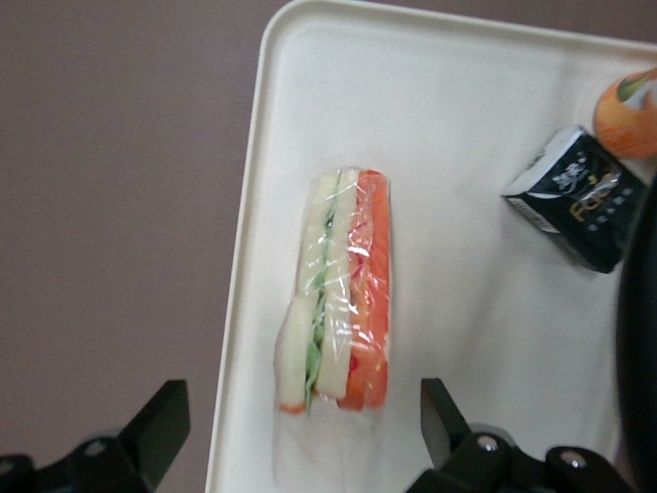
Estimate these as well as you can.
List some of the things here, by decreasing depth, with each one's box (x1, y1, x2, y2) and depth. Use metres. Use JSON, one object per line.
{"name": "white tray", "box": [206, 1, 657, 493], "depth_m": 0.244}
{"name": "black tissue pack", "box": [503, 126, 647, 273], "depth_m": 0.218}
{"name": "wrapped sandwich", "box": [275, 168, 390, 414], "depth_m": 0.198}

